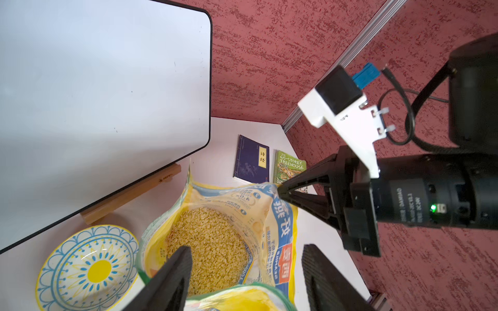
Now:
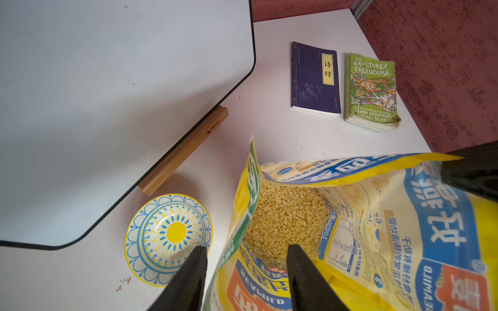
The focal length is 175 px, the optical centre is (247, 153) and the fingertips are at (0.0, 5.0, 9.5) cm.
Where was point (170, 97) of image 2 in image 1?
[138, 147]
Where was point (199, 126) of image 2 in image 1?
[154, 175]
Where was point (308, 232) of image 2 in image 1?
[228, 271]
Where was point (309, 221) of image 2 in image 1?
[229, 260]
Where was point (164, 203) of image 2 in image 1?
[99, 234]
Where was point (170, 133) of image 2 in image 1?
[124, 176]
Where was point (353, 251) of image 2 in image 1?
[258, 282]
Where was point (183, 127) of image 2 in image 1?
[139, 173]
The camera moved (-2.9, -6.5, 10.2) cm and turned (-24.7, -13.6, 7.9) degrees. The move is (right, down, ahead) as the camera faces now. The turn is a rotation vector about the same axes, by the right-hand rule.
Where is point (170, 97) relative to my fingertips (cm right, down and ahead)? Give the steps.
In image 1: (138, 147)
Lens distortion: small, but non-square pixels can throw off triangulation
Depth ~ 24.7 cm
Right of the camera ~ -10.9 cm
Down from the camera ~ -7.4 cm
Offset = (right, down, depth) - fingertips = (-10.9, -7.4, 24.7) - (0.0, 5.0, 9.5) = (-10.9, -12.4, 15.2) cm
Would the fingertips close on that exact spot? no
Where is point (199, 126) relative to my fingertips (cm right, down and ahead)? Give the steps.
In image 1: (154, 175)
Lens distortion: small, but non-square pixels can throw off triangulation
Depth ~ 31.2 cm
Right of the camera ~ -8.6 cm
Down from the camera ~ -4.5 cm
Offset = (right, down, depth) - fingertips = (-8.6, -4.5, 31.2) - (0.0, 5.0, 9.5) = (-8.6, -9.5, 21.7) cm
Would the fingertips close on that exact spot? no
